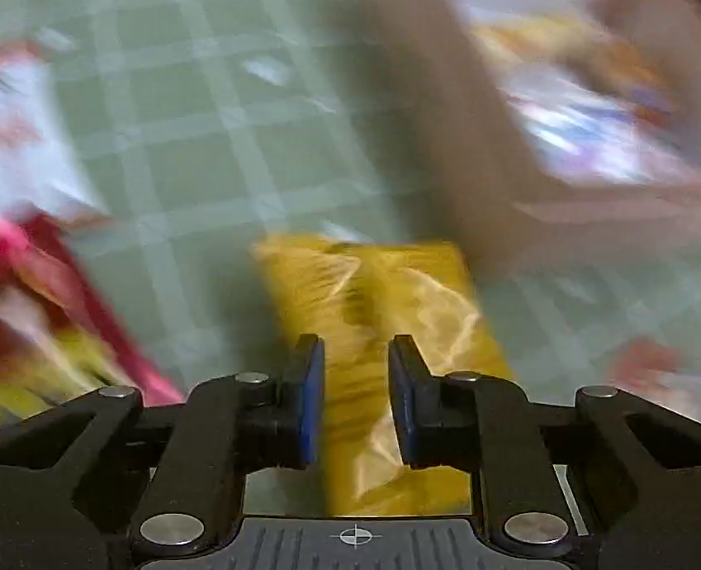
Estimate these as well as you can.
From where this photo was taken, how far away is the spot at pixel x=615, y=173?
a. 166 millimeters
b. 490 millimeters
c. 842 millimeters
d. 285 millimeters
d. 285 millimeters
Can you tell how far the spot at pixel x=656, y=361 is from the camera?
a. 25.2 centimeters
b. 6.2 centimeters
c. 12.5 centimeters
a. 25.2 centimeters
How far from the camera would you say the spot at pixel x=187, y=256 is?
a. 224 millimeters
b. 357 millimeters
a. 224 millimeters
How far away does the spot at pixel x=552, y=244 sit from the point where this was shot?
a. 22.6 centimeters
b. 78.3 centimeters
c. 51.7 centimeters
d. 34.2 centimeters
a. 22.6 centimeters
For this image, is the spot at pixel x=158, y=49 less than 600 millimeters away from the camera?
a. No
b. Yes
b. Yes
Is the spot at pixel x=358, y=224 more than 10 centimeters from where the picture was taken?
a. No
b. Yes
b. Yes
